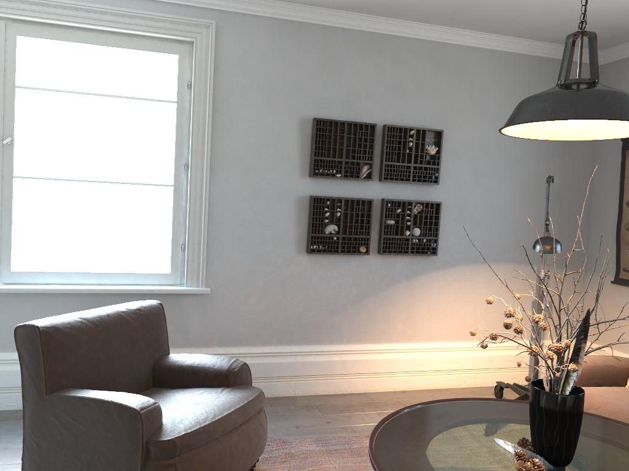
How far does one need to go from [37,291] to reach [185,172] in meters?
1.19

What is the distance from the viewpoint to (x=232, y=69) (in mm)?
3695

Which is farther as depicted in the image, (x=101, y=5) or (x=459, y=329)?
(x=459, y=329)

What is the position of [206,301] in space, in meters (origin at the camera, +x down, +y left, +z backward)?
(0.48, 0.74, -3.73)

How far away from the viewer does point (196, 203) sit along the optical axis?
144 inches

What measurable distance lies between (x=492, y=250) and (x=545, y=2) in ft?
5.98

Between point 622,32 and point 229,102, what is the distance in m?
2.88

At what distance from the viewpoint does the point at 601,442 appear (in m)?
2.14

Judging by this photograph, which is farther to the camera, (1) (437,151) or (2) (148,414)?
(1) (437,151)

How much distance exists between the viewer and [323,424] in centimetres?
342

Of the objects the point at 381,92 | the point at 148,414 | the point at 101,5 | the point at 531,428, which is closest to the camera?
the point at 531,428

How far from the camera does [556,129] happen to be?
6.91 feet

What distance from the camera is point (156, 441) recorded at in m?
2.11

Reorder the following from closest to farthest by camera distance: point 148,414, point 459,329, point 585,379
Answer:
point 148,414, point 585,379, point 459,329

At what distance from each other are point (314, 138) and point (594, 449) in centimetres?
252

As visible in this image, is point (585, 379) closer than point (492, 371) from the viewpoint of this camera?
Yes

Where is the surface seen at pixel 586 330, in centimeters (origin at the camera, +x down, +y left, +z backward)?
(33, -90, -180)

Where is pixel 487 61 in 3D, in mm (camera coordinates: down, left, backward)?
(-1322, -1340, -4220)

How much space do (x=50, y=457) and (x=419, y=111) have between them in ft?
10.5

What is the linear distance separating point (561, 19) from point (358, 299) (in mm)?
2424

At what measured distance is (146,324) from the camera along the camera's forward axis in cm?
287

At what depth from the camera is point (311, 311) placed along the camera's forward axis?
3.95 metres

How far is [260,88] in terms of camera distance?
12.3ft
